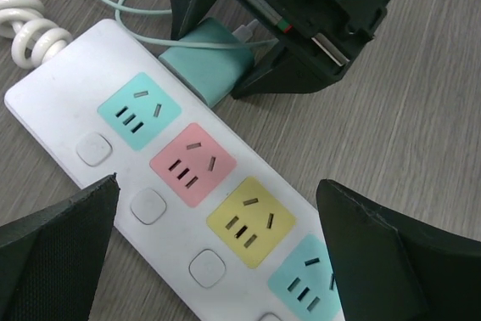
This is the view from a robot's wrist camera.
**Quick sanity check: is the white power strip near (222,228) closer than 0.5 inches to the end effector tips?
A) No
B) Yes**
A

